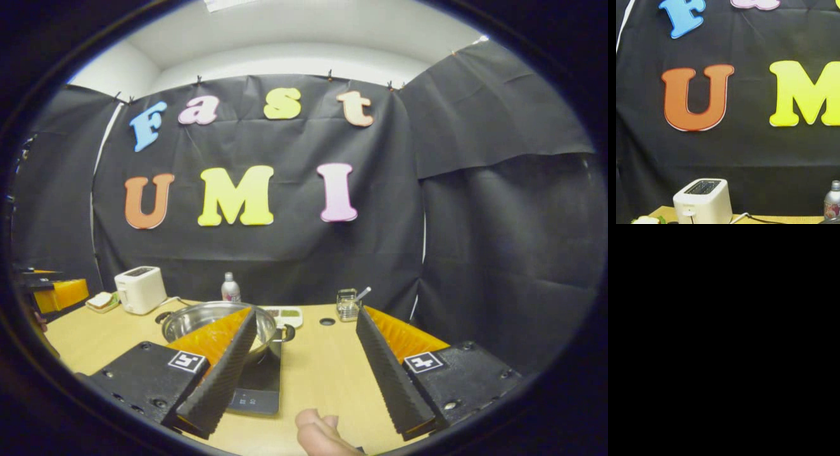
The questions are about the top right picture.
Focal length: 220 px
From where the picture was taken, the spot at pixel (779, 213) is about 75.5 centimeters away.
The camera sees the spot at pixel (727, 154) at a depth of 83.5 centimeters.
The spot at pixel (817, 174) appears at a camera distance of 73.3 centimeters.
In this image, the depth of the spot at pixel (620, 221) is roughly 78.1 centimeters.
The estimated depth of the spot at pixel (716, 141) from the camera is 85.1 centimeters.
The image puts the spot at pixel (757, 37) at a depth of 89.4 centimeters.
